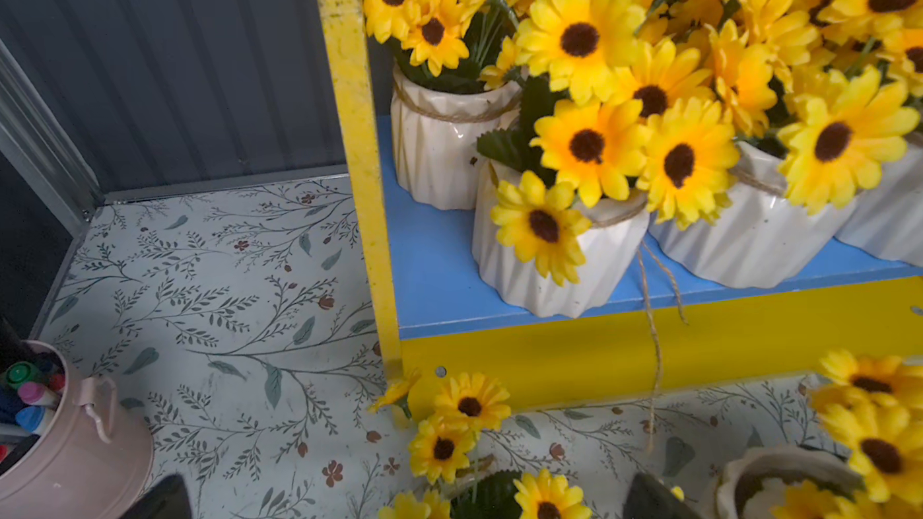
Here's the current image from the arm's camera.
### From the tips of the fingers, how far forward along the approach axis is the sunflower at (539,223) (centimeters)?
It's 6.7 cm.

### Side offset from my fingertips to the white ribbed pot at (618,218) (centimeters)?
For the white ribbed pot at (618,218): 9.7 cm right.

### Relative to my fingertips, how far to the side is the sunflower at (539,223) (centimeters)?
I'd say 4.3 cm right.

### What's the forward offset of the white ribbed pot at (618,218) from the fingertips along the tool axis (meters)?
0.123 m or so.

